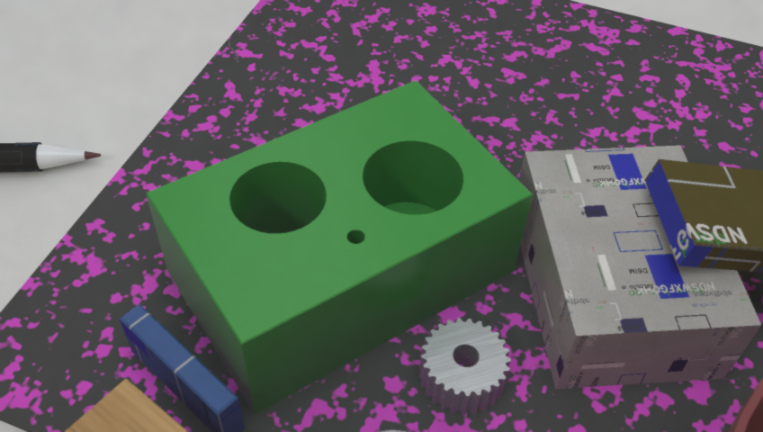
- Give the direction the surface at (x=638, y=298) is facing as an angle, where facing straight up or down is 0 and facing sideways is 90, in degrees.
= 0
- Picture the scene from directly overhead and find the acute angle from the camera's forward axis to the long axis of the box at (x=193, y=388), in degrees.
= 49
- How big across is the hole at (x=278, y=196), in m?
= 0.036
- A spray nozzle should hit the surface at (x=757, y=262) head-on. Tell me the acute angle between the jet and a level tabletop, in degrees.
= 0
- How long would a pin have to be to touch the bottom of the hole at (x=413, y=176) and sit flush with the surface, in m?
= 0.037
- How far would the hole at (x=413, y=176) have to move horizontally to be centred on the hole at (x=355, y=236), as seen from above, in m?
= 0.037
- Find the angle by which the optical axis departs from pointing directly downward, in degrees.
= 40
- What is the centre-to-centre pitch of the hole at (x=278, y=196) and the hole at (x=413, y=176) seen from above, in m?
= 0.052
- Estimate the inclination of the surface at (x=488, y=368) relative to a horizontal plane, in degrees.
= 0
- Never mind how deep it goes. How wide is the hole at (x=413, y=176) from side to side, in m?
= 0.039
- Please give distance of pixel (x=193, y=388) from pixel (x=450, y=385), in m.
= 0.090
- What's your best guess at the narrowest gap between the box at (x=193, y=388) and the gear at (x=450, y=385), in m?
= 0.067
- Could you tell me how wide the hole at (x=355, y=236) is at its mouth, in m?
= 0.007
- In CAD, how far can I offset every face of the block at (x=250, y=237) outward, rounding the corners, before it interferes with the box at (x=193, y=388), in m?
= 0.006
